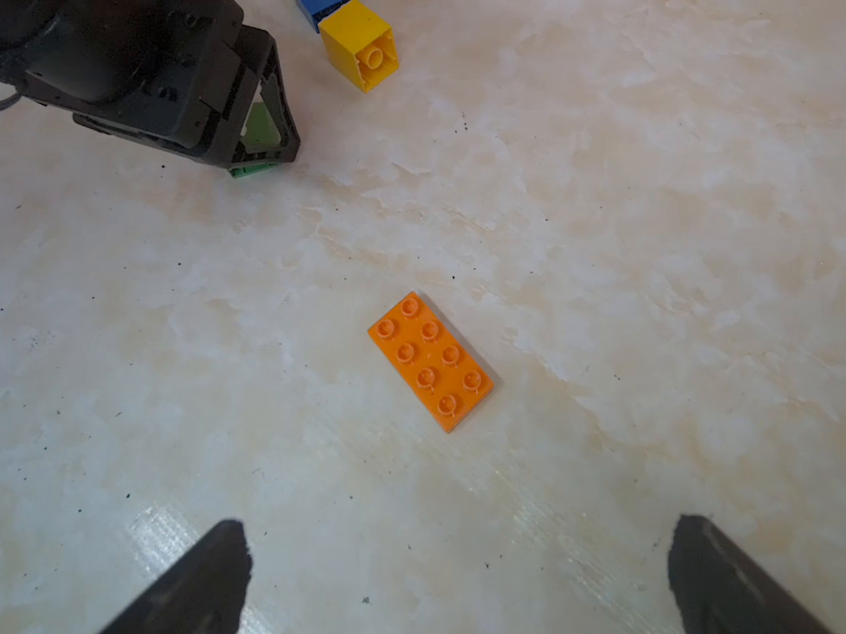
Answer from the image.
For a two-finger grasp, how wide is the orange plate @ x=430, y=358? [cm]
Looks like 3 cm.

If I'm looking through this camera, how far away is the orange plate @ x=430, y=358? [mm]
245 mm.

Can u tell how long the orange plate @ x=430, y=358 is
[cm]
About 6 cm.

